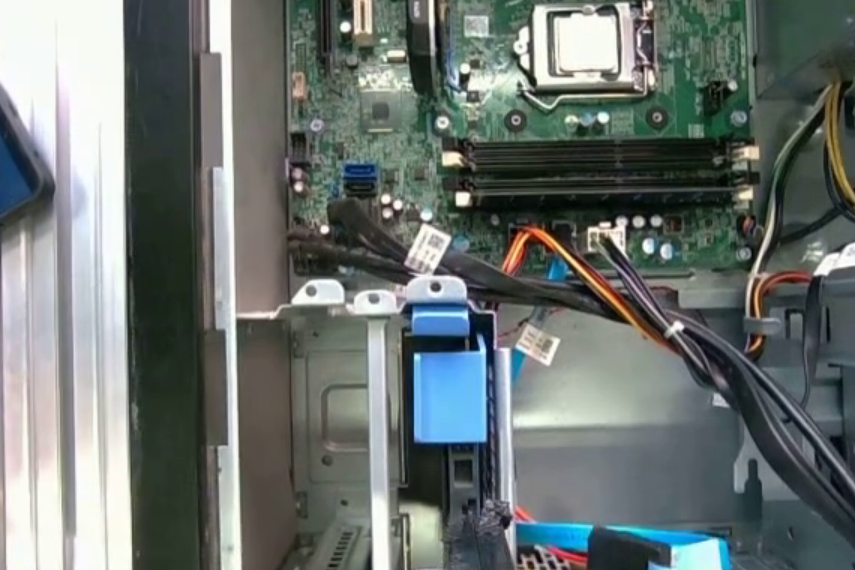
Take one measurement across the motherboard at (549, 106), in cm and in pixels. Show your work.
True size ≈ 24.7 cm
Endpoints: (288, 106), (749, 106)
Size in pixels = 749 - 288 = 461 px
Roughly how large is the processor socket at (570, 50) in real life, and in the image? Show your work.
True size ≈ 7.4 cm
Endpoints: (516, 52), (654, 47)
Size in pixels = sqrt((654 - 516)^2 + (52 - 47)^2) = 138 px
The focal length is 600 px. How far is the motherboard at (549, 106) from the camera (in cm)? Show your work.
Depth = focal length * true size / size in pixels = 600 * 24.7 / 461 = 32.1 cm
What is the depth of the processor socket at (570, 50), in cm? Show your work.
Depth = focal length * true size / size in pixels = 600 * 7.4 / 138 = 32.2 cm
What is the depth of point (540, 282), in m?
0.26
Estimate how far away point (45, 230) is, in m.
0.33
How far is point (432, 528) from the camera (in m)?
0.18
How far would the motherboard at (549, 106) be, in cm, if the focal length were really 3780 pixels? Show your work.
Depth = focal length * true size / size in pixels = 3780 * 24.7 / 461 = 202.5 cm
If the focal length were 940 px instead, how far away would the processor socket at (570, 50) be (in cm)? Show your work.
Depth = focal length * true size / size in pixels = 940 * 7.4 / 138 = 50.4 cm
